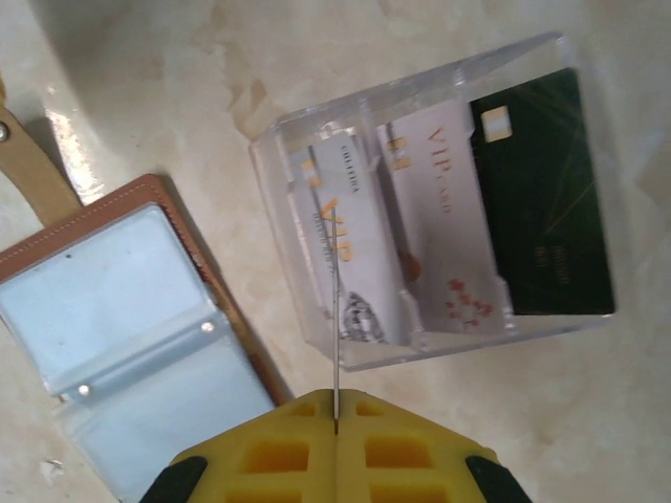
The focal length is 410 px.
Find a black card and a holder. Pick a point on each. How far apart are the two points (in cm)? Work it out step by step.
Black card: at (539, 198), depth ≈ 14.7 cm
Holder: at (115, 315), depth ≈ 19.6 cm
Gap across the image ≈ 18.5 cm
Depth gap = 19.6 − 14.7 = 4.9 cm
Distance = √(gap across the image² + depth gap²) = √(18.5² + 4.9²) = 19.1 cm
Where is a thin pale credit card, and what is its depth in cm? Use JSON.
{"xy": [360, 278], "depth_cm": 17.1}
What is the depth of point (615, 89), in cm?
19.6
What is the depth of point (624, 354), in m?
0.217
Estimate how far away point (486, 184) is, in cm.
15.6
